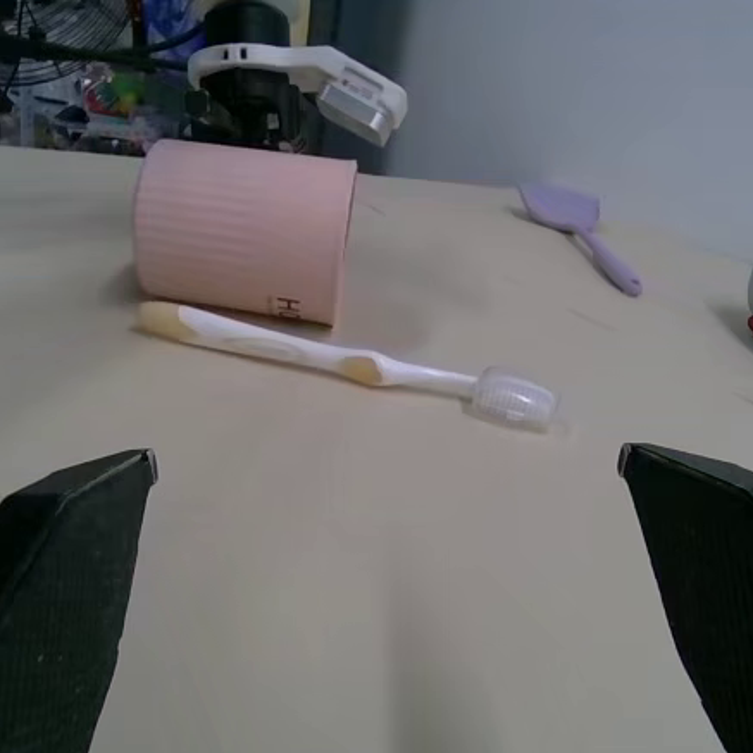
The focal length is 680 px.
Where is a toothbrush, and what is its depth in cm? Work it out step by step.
Location: (500, 397)
Edges: (142, 305), (553, 410)
Apparent size = √((553 - 142)² + (410 - 305)²) = 424 px
Real size ≈ 18.3 cm
Depth = focal length · real size / apparent size = 680 · 18.3 / 424 = 29.3 cm
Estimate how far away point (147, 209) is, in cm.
29.8
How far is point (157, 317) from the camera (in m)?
0.298
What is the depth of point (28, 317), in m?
0.300
